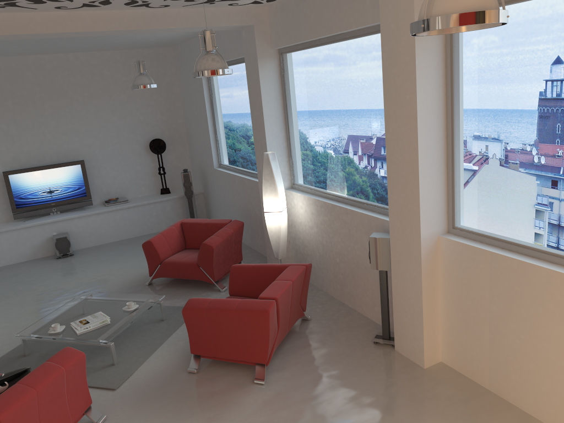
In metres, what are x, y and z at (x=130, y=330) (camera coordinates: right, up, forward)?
(-1.74, -1.37, 5.62)

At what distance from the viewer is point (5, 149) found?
28.6ft

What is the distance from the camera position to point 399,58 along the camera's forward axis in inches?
151

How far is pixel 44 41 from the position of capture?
23.0ft

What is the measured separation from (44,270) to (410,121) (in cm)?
666

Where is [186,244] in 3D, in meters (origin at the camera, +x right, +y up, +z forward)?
(-1.41, -0.49, 7.22)

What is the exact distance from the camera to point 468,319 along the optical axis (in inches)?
158

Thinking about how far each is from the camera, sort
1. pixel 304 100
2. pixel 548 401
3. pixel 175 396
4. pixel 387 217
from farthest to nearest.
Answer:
pixel 304 100
pixel 387 217
pixel 175 396
pixel 548 401

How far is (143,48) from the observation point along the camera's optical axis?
30.8ft

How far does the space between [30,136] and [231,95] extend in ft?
12.8

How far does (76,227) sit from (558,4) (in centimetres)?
821

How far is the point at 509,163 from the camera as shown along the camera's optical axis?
352 cm

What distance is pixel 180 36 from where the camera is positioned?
317 inches

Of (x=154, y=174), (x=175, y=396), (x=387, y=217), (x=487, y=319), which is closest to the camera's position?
(x=487, y=319)

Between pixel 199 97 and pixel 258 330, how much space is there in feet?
18.8

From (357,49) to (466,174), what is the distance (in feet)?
5.72

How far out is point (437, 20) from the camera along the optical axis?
1.88m

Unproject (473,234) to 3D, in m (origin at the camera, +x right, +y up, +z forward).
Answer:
(1.54, -0.19, 3.92)

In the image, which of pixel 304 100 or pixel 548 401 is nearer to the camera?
pixel 548 401

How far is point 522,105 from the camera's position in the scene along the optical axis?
3340 millimetres

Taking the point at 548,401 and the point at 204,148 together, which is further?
the point at 204,148

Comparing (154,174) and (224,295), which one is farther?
(154,174)

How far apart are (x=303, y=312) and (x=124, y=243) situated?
5.06 m
